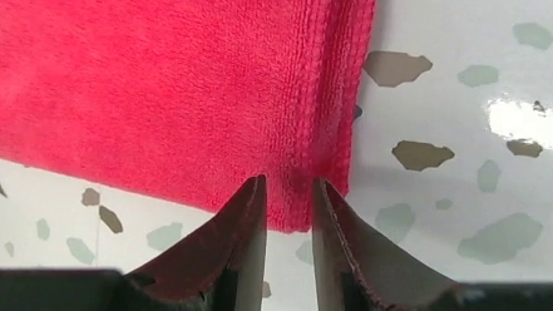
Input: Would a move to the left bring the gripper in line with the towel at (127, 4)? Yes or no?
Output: Yes
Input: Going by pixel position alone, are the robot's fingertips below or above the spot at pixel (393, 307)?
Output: Above
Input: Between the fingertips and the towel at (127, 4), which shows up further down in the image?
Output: The fingertips
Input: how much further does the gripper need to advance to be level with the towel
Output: About 5.3 cm
